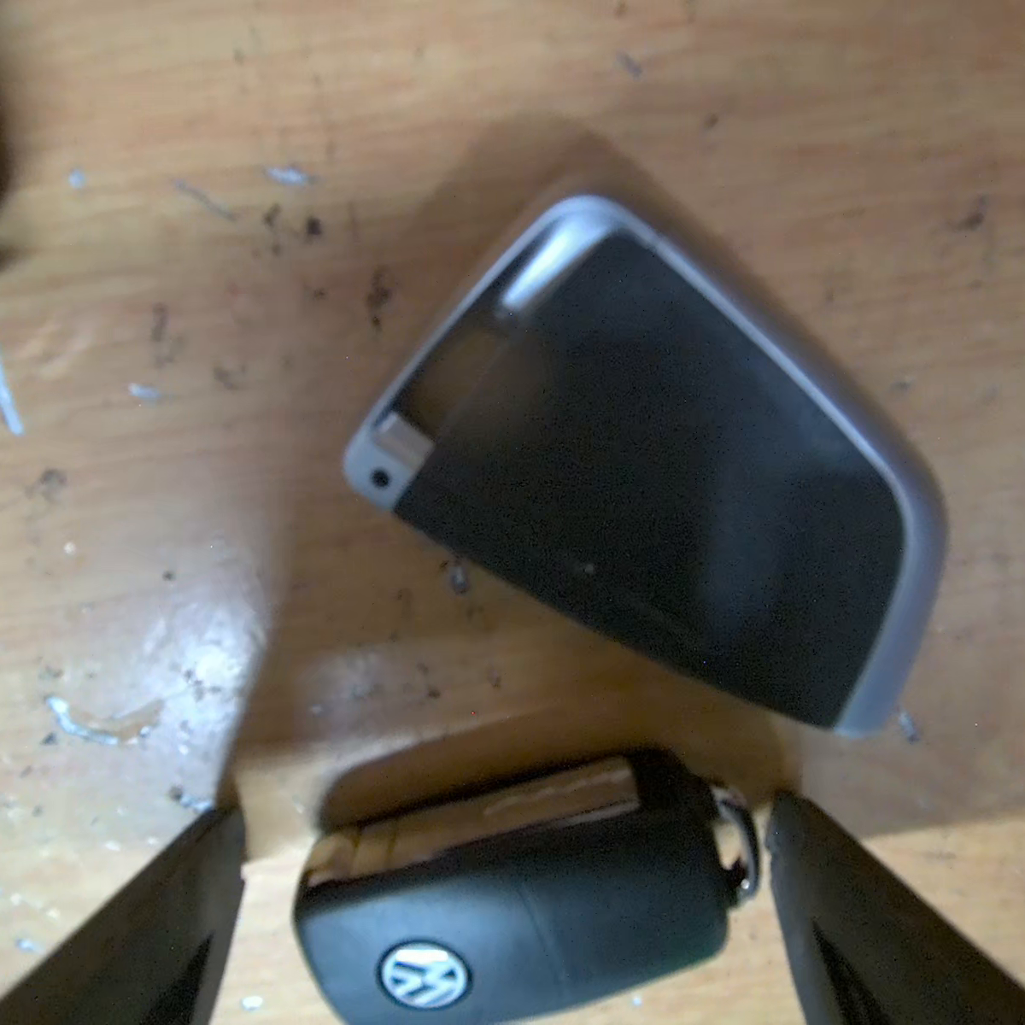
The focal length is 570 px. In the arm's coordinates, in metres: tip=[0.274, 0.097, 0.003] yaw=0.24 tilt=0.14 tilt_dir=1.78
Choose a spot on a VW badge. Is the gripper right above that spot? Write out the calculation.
VW badge: at (424, 974)
Spot straight below the gripper: (497, 834)
Error right in the image: about -0.011 m
Error up in the image: about -0.010 m
Image right, in the arm's axes = (cos(yaw), sin(yaw)) = (cos(0.24), sin(0.24)) = (0.971, 0.238)
Image up, in the arm's axes = (-sin(yaw), cos(yaw)) = (-0.238, 0.971)
Move = error right * image right + error up * image up = -0.011 * (0.971, 0.238) + (-0.010) * (-0.238, 0.971) = (-0.008, -0.012) m
Goal = tip + move = (0.274, 0.097) + (-0.008, -0.012) = (0.266, 0.085) m
Length of the move = sqrt((-0.008)^2 + (-0.012)^2) = 0.014 m
Lined up (within 0.02 m)? 0.014 < 0.02, so yes
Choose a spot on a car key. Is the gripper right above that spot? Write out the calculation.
Car key: at (514, 922)
Spot straight below the gripper: (497, 834)
Error right in the image: about 0.003 m
Error up in the image: about 0.000 m
Image right, in the arm's axes = (cos(yaw), sin(yaw)) = (cos(0.24), sin(0.24)) = (0.971, 0.238)
Image up, in the arm's axes = (-sin(yaw), cos(yaw)) = (-0.238, 0.971)
Move = error right * image right + error up * image up = 0.003 * (0.971, 0.238) + 0.000 * (-0.238, 0.971) = (0.003, 0.001) m
Goal = tip + move = (0.274, 0.097) + (0.003, 0.001) = (0.277, 0.098) m
Length of the move = sqrt(0.003^2 + 0.001^2) = 0.003 m
Lined up (within 0.02 m)? 0.003 < 0.02, so yes
